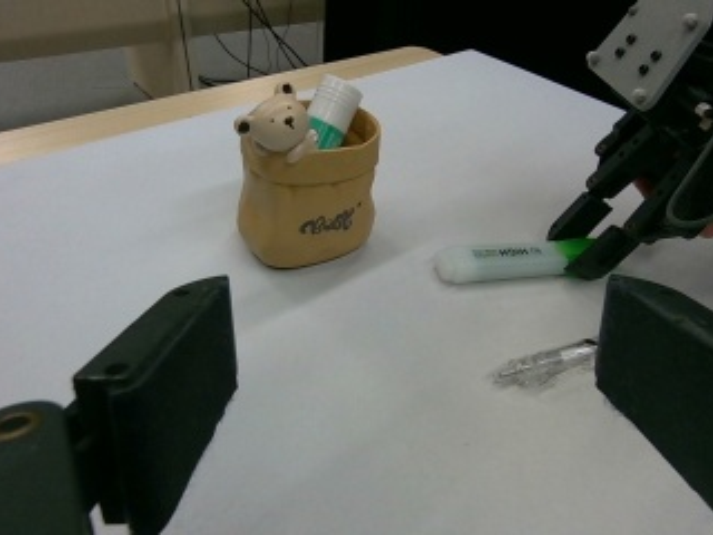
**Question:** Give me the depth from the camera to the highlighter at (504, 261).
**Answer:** 28.9 cm.

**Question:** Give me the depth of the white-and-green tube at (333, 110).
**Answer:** 27.1 cm.

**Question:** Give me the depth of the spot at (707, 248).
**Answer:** 34.1 cm.

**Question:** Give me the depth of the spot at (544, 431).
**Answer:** 22.1 cm.

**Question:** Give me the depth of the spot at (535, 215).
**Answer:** 35.7 cm.

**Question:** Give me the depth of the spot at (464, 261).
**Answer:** 28.8 cm.

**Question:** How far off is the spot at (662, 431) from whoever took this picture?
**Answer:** 7.9 cm.

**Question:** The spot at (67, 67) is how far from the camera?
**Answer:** 218.0 cm.

